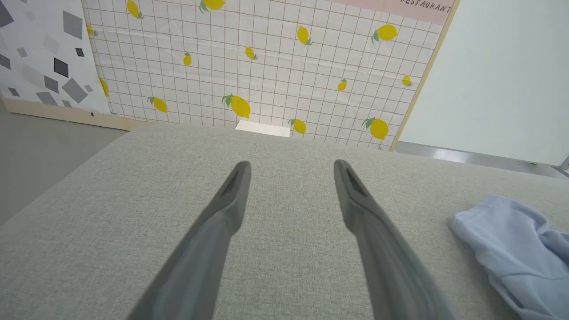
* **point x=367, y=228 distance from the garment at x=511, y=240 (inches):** 11
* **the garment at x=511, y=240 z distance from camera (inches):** 9
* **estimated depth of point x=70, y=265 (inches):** 7
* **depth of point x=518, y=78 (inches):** 37
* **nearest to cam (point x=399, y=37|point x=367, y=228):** point x=367, y=228
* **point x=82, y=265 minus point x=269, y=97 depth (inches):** -28
